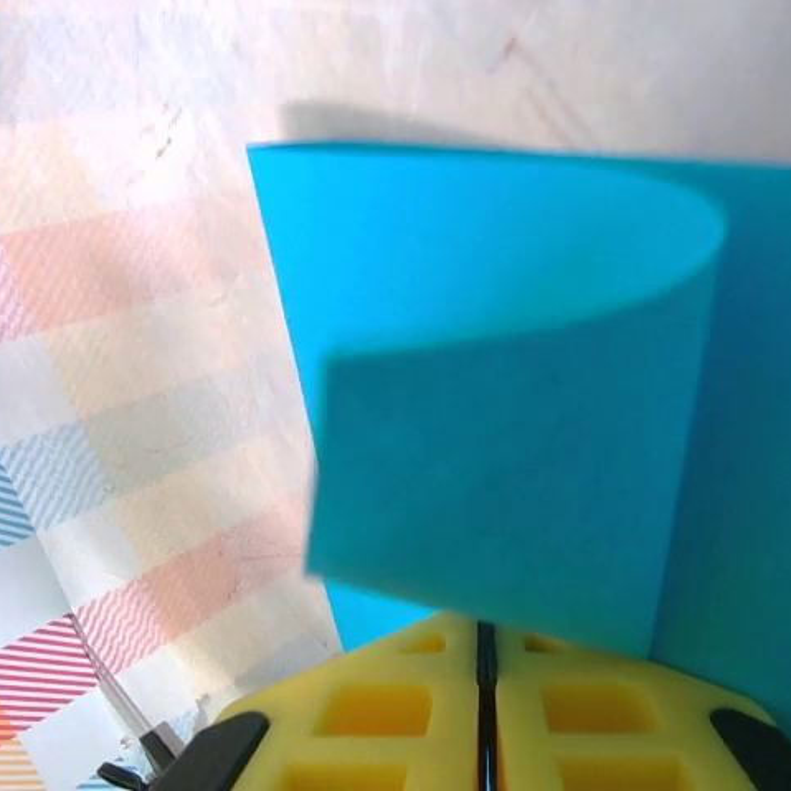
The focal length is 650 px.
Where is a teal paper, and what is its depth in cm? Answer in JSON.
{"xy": [497, 312], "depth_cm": 6.5}
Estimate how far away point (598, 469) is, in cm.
6.6
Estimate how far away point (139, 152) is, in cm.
11.9
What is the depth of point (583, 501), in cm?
6.8
